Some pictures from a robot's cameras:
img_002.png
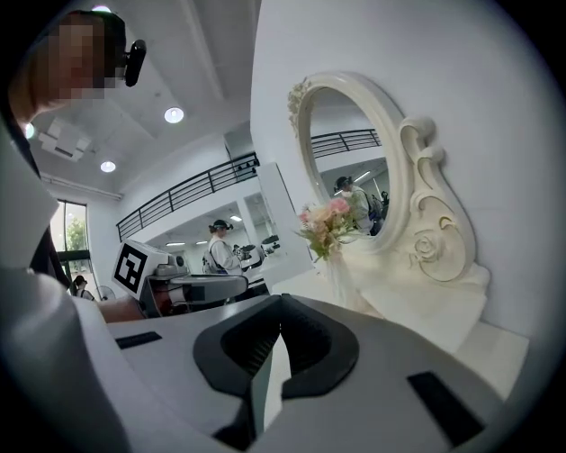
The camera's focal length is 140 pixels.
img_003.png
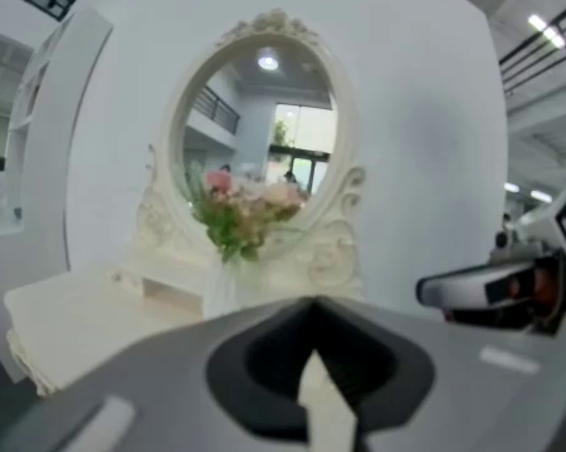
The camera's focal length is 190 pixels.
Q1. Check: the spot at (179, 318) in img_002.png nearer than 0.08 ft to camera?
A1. No.

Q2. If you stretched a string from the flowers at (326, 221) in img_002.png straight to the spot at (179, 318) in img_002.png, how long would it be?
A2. Roughly 0.9 ft.

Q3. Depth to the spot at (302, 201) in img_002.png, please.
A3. Roughly 3.7 ft.

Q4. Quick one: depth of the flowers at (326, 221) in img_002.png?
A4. Roughly 0.9 ft.

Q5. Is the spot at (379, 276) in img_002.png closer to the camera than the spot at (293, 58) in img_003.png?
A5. Yes.

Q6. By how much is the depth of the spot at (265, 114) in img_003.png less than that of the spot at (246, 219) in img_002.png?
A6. 9.9 ft.

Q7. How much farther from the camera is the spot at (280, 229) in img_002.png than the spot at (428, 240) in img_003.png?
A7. 3.4 ft.

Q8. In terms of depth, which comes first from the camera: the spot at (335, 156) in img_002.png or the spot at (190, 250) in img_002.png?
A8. The spot at (335, 156) in img_002.png.

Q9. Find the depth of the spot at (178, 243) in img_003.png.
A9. Roughly 1.7 ft.

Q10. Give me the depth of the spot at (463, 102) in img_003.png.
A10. Roughly 1.1 ft.

